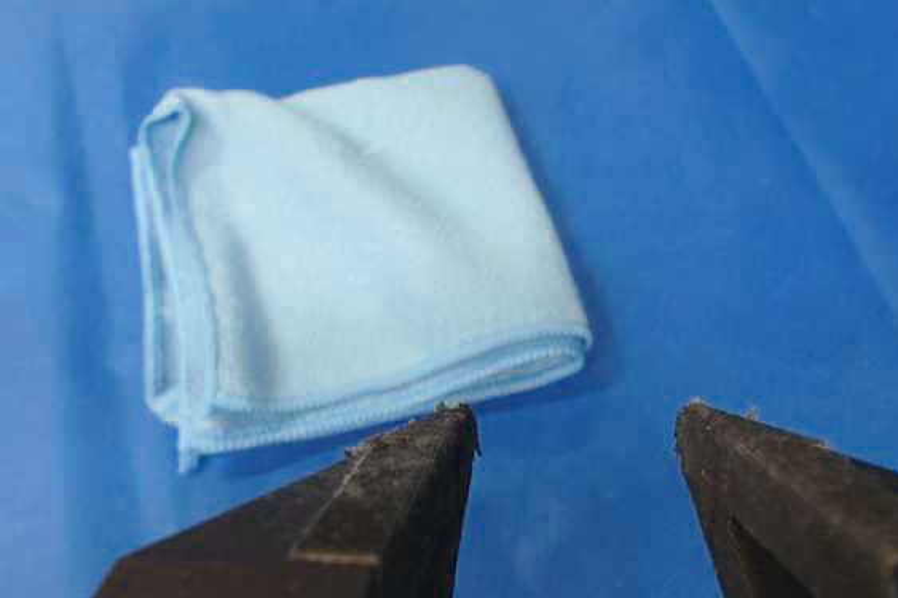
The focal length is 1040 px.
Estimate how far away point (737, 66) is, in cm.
44.3
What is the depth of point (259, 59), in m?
0.46
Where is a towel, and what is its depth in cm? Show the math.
Location: (356, 267)
Edge pixels: (145, 288), (539, 195)
Span in pixels = sqrt((539 - 145)^2 + (288 - 195)^2) = 405 px
True span ≈ 14.8 cm
Depth = focal length * true span / span in pixels = 1040 * 14.8 / 405 = 38.0 cm
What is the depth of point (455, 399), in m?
0.35
